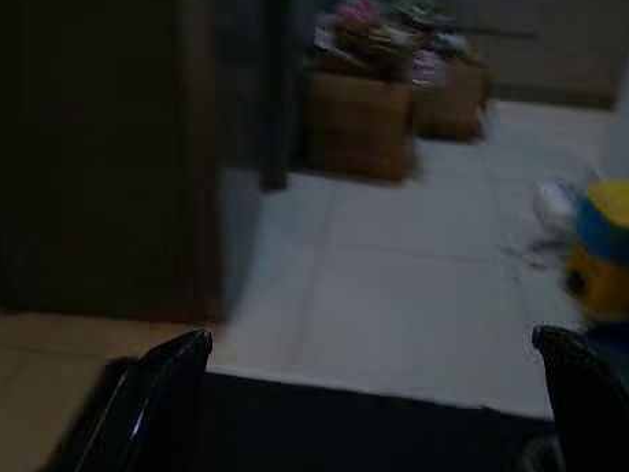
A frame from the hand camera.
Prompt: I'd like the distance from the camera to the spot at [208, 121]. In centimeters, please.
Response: 100.3 centimeters

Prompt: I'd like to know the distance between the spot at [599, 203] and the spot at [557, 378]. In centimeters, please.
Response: 137.0 centimeters

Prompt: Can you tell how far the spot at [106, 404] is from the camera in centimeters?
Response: 8.4 centimeters

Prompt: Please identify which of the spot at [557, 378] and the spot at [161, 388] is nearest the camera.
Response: the spot at [161, 388]

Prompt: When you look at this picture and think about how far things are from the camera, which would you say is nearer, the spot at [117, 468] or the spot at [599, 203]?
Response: the spot at [117, 468]

